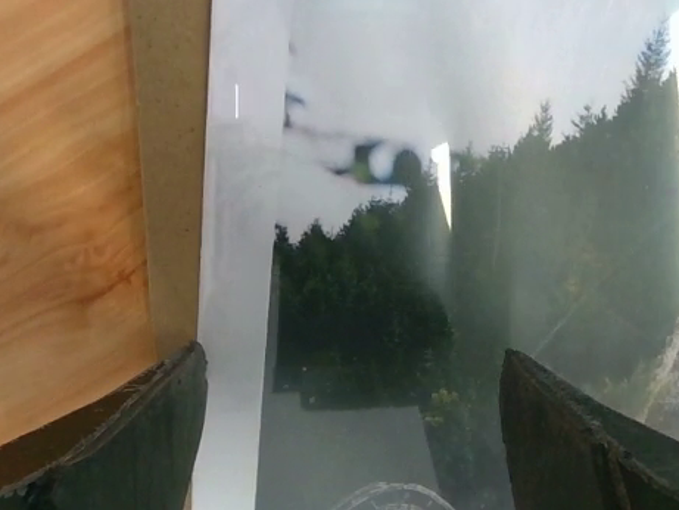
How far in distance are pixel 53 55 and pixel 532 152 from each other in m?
0.109

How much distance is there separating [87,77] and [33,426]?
0.085 metres

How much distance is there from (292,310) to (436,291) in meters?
0.037

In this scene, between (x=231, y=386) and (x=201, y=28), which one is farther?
(x=231, y=386)

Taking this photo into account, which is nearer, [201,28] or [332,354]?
[201,28]

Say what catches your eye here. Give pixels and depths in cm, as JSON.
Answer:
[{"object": "plain brown backing board", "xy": [167, 120], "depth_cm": 13.9}]

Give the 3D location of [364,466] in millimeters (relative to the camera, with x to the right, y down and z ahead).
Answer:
(7, 58, 173)

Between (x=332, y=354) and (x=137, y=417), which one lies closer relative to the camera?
(x=137, y=417)

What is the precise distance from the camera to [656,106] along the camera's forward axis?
0.158 metres

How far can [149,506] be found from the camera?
0.336ft

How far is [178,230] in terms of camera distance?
0.478 ft

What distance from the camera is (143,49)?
0.134 metres

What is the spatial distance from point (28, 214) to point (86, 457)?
0.256ft

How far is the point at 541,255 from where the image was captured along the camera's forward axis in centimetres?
16.3

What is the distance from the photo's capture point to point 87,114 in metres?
0.138

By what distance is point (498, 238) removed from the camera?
0.159m

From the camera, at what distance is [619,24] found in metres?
0.150

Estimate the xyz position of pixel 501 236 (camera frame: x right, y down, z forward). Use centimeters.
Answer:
(4.1, -0.4, 15.9)
